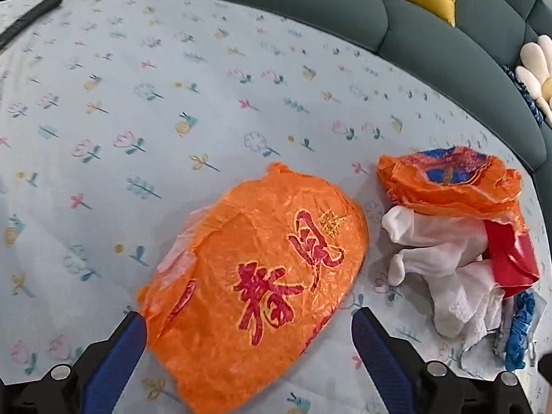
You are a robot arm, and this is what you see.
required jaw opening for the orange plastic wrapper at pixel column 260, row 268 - 8 centimeters
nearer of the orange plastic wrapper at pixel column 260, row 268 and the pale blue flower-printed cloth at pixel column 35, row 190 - the orange plastic wrapper
